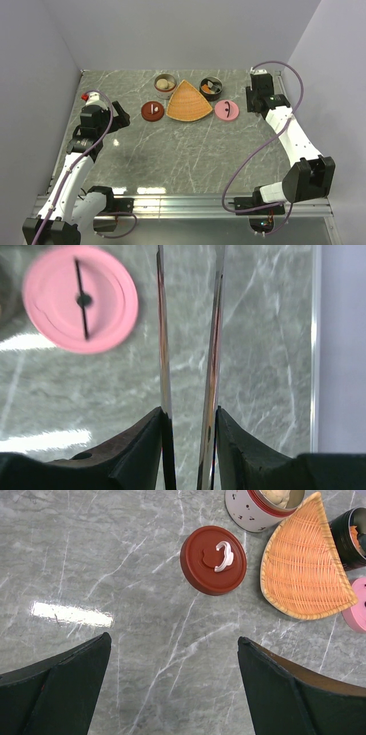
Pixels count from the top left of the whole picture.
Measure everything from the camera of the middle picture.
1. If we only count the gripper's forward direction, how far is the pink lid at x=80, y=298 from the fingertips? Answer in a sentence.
In the pointing direction, the distance still to close between the jaws and the pink lid at x=80, y=298 is 167 millimeters.
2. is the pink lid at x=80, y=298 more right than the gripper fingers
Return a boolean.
false
